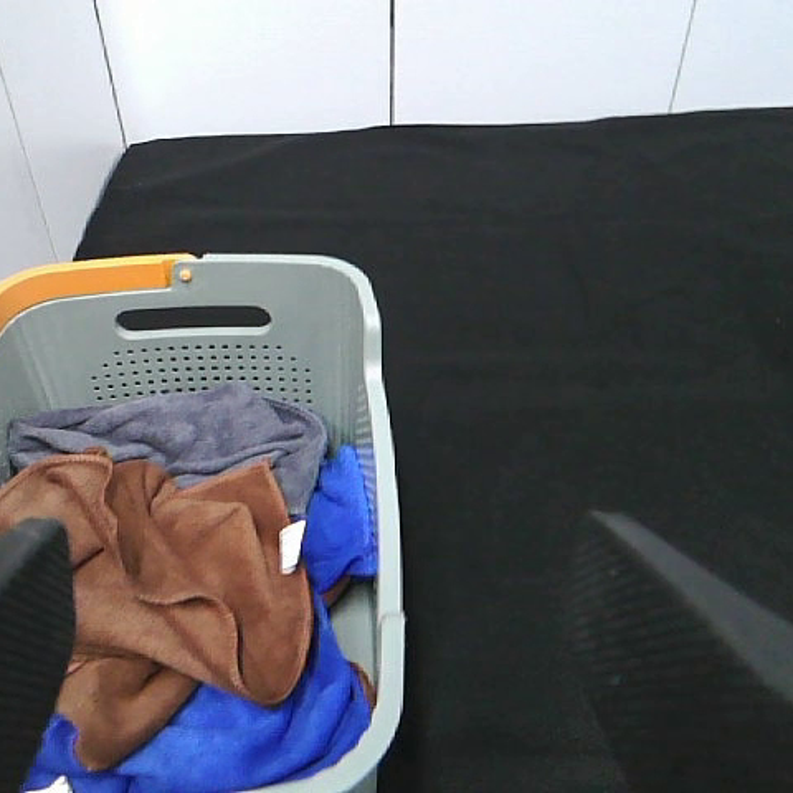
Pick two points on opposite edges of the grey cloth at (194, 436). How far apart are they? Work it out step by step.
True size ≈ 20.8 cm
Endpoints: (42, 412), (324, 458)
Apparent size = √((324 − 42)² + (458 − 412)²) = 286 px
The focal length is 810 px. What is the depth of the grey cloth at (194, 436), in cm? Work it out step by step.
Depth = focal length × true size ÷ apparent size = 810 × 20.8 ÷ 286 = 58.9 cm
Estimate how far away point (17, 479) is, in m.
0.485
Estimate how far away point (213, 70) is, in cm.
113.5
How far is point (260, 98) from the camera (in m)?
1.167
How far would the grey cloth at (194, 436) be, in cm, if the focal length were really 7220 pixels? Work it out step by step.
Depth = focal length × true size ÷ apparent size = 7220 × 20.8 ÷ 286 = 525.1 cm
